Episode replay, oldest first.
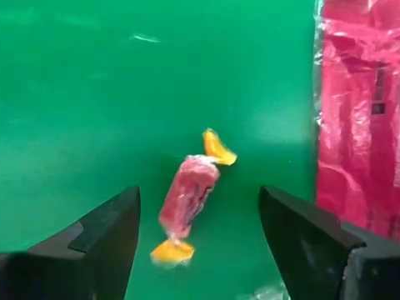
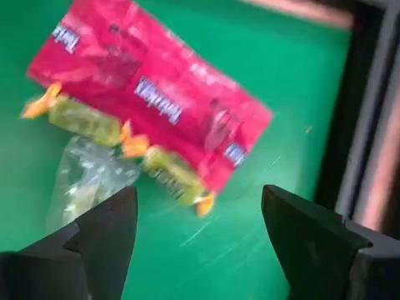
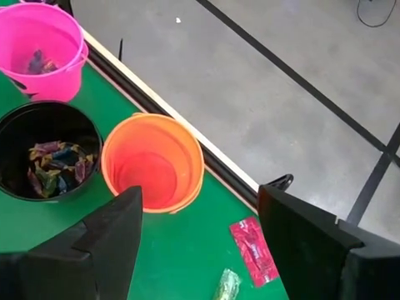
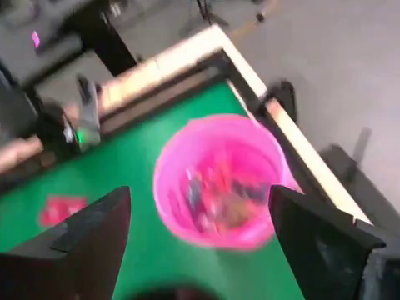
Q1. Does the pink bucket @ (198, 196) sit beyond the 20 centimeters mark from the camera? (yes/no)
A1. Yes

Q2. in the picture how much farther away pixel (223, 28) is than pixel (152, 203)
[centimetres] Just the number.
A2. 158.9

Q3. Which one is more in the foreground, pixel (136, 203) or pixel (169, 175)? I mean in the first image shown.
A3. pixel (136, 203)

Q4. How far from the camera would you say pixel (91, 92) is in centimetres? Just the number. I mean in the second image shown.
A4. 12.0

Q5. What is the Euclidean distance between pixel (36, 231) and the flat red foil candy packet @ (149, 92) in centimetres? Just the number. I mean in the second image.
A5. 9.1

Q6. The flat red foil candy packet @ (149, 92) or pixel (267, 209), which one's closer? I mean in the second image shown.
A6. pixel (267, 209)

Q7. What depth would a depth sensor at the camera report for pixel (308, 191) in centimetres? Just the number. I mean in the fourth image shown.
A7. 36.4

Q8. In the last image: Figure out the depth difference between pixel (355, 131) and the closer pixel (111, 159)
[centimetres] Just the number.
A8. 79.9

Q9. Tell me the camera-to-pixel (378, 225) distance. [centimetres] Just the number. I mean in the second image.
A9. 16.5

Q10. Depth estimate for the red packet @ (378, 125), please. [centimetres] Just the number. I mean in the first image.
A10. 10.9

